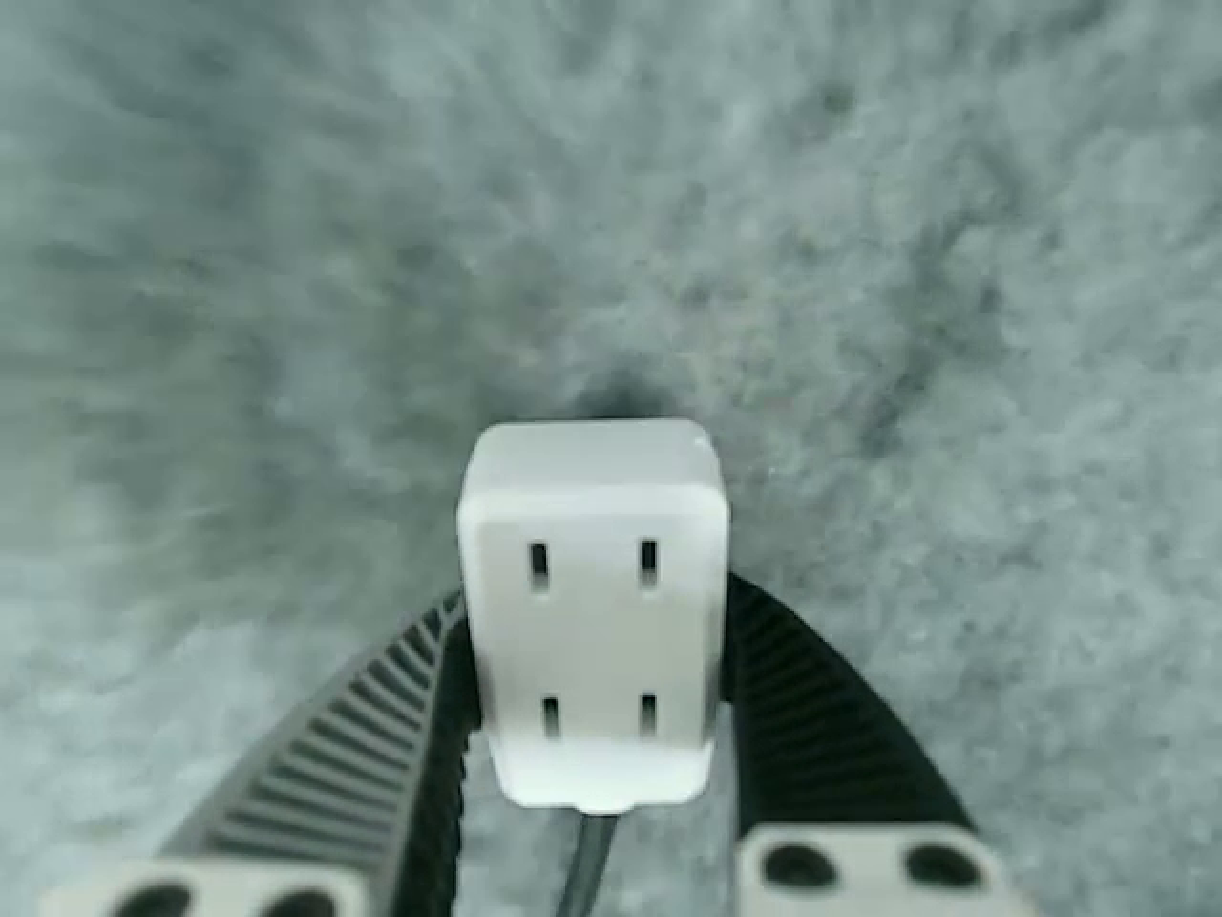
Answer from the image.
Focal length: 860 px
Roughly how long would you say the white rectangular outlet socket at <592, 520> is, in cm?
5.3 cm

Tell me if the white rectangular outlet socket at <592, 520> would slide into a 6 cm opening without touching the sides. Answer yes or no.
Yes

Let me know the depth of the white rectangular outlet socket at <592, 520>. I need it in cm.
9.7 cm

